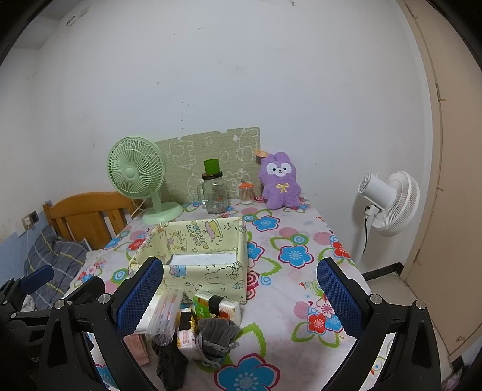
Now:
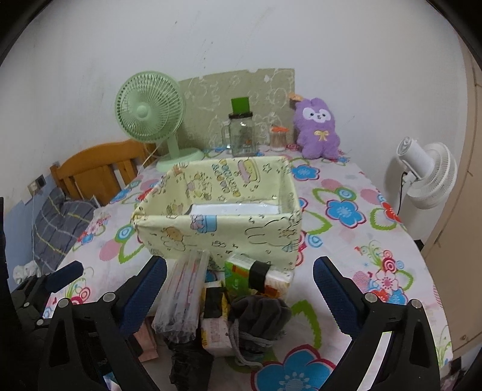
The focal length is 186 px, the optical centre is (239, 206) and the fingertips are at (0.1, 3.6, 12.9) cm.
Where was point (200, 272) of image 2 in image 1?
[176, 302]
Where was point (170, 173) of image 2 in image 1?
[154, 231]
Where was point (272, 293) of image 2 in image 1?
[225, 316]
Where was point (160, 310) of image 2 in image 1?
[149, 325]
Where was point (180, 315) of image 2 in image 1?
[163, 327]
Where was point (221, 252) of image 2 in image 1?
[191, 289]
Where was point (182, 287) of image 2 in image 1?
[164, 311]
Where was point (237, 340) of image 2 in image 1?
[201, 346]
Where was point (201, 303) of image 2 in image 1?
[177, 322]
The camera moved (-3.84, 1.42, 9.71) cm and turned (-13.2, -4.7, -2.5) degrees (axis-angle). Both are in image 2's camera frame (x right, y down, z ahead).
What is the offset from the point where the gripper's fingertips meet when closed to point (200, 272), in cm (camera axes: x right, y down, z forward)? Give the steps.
Same point in image 1: (176, 302)
Lens distortion: too large to triangulate
Estimated depth ≈ 17.0 cm
Right of the camera ≈ -3.8 cm
Down from the camera ≈ 6.4 cm
Offset = (right, down, depth) - fingertips = (-3.8, 6.4, 17.0) - (0.1, 3.6, 12.9) = (-3.9, 2.8, 4.1) cm
Would the fingertips close on that exact spot? no
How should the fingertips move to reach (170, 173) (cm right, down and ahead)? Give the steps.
Same point in image 1: (154, 231)
Lens distortion: too large to triangulate
Estimated depth ≈ 28.9 cm
Right of the camera ≈ -11.4 cm
Down from the camera ≈ -5.3 cm
Offset = (right, down, depth) - fingertips = (-11.4, -5.3, 28.9) - (0.1, 3.6, 12.9) = (-11.5, -8.9, 16.0) cm
Would the fingertips close on that exact spot? no
